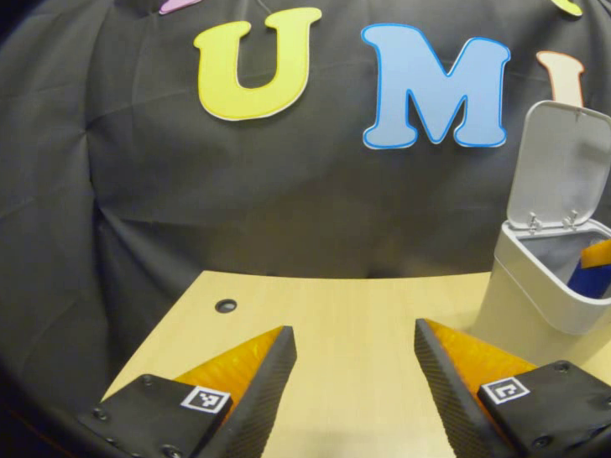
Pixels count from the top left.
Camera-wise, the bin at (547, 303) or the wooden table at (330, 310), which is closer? The bin
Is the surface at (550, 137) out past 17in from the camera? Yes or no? No
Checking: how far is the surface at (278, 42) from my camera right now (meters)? 0.446m
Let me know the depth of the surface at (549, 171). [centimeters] 24.0cm
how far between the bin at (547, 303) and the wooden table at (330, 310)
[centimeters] 44.4cm
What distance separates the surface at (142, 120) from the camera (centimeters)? 57.1cm
